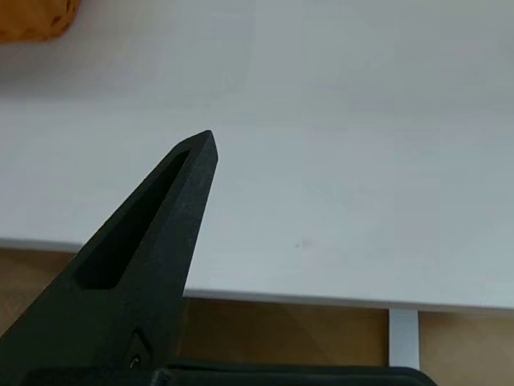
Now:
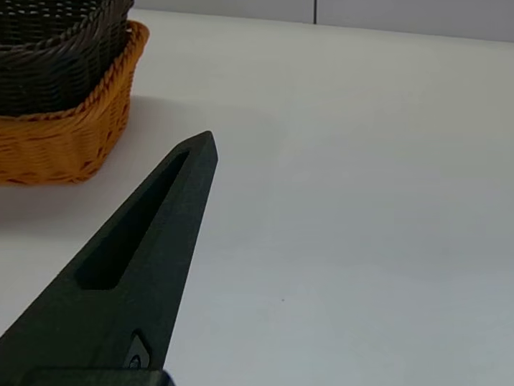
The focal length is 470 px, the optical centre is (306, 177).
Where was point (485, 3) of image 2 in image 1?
out of view
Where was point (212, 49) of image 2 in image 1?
out of view
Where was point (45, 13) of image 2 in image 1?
out of view
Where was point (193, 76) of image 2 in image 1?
out of view
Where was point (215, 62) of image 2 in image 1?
out of view
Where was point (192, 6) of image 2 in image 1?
out of view
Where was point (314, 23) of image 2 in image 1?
out of view
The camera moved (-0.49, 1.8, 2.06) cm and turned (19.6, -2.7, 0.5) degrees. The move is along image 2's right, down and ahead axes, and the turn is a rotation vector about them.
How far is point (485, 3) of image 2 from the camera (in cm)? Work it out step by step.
Same point in image 1: out of view, so can't triangulate
Estimated depth ≈ 67.0 cm
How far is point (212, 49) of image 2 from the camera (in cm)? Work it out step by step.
Same point in image 1: out of view, so can't triangulate
Estimated depth ≈ 65.9 cm
